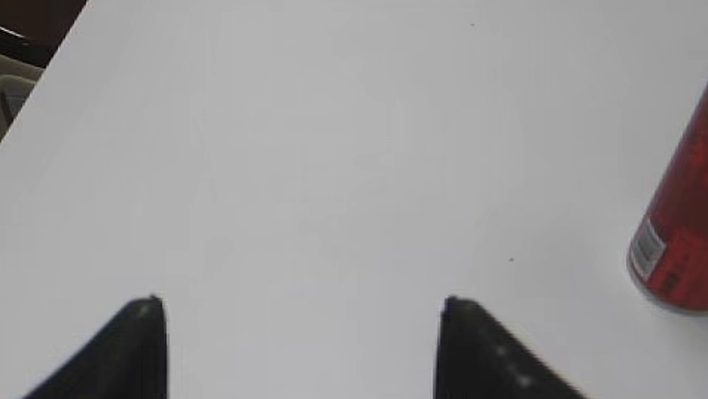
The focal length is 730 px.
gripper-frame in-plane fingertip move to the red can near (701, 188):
right: 6.8 inches and down: 2.0 inches
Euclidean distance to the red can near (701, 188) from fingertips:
10.4 inches
